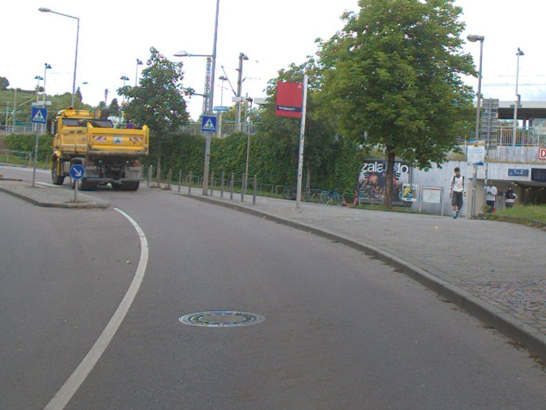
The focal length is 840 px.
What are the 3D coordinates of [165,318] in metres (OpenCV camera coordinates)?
(-1.07, 1.07, 8.56)

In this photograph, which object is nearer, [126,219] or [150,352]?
[150,352]

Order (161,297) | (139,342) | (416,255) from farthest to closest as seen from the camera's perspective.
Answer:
(416,255), (161,297), (139,342)

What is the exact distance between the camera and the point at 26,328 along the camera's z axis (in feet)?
26.3

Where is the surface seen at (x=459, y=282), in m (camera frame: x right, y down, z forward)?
(2.31, 0.92, 10.43)

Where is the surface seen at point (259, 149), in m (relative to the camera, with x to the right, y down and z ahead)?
(-0.90, -3.71, 59.81)

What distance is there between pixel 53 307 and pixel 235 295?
79.8 inches

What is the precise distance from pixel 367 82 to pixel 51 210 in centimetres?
1667

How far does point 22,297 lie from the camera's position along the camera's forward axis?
385 inches

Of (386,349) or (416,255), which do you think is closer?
(386,349)

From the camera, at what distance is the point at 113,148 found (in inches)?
1380

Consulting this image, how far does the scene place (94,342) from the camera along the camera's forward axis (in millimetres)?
7378

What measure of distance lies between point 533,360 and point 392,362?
120 centimetres

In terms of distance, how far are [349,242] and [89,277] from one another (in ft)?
20.5

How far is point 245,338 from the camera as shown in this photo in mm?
7537

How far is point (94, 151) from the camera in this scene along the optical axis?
114ft

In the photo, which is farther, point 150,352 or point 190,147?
point 190,147

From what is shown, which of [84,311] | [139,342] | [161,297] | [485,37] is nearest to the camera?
[139,342]

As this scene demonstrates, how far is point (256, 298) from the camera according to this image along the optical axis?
9742 mm

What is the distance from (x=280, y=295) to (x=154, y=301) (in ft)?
4.90

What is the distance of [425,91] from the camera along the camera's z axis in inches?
1456

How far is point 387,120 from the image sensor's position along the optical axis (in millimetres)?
37169

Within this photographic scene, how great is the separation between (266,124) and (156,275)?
144ft
